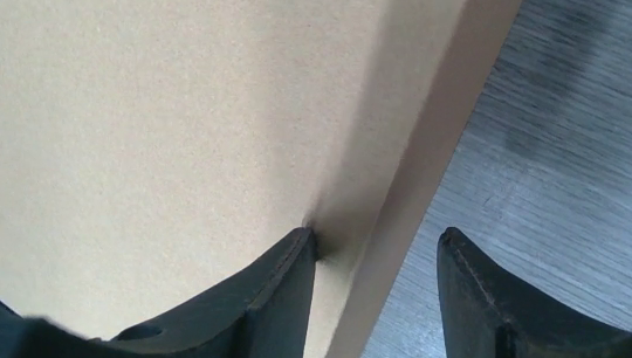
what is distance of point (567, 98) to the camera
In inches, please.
5.8 in.
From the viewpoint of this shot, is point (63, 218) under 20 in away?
Yes.
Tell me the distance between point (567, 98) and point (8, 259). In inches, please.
10.1 in.
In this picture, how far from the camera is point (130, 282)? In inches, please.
8.3 in.
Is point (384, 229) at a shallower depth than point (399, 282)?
Yes.
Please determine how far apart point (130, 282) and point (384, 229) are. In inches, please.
4.6 in.
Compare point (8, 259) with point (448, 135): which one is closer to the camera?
Point (448, 135).
